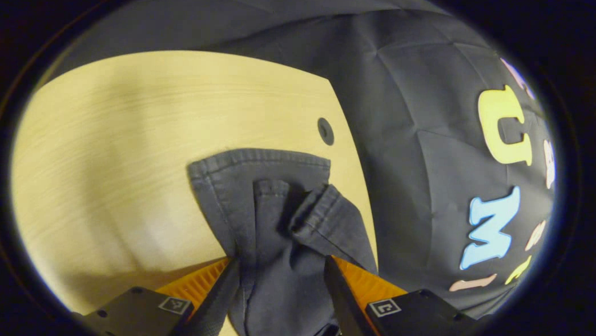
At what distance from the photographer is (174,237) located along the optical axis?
0.110 meters

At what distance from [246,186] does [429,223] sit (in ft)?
2.282

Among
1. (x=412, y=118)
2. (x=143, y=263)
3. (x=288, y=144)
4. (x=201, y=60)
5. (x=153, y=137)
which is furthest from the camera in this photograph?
(x=412, y=118)

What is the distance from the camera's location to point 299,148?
277mm

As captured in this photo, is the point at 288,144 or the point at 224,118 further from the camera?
the point at 288,144

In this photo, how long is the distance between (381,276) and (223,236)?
88.4 centimetres

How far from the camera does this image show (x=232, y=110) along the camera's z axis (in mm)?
191

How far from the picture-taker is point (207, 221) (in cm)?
13.8

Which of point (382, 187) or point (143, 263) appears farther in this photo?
point (382, 187)

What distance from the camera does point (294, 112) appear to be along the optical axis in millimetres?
291

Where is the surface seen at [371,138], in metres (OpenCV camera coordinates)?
(0.270, -0.126, 0.627)

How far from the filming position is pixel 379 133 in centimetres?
60.9

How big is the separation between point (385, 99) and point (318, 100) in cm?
35.8

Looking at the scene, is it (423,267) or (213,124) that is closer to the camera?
(213,124)

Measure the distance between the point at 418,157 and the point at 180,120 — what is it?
669 millimetres

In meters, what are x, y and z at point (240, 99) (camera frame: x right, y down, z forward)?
(-0.069, -0.097, 0.203)

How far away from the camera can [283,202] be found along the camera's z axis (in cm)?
18.9

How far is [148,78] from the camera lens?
0.362 feet

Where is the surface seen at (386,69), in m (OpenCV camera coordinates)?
(0.343, -0.428, 0.541)

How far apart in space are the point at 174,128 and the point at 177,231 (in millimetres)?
102

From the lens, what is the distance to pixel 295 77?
327 millimetres

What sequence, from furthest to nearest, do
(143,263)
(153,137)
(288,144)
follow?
(288,144), (153,137), (143,263)

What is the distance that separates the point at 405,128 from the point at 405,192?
260 millimetres
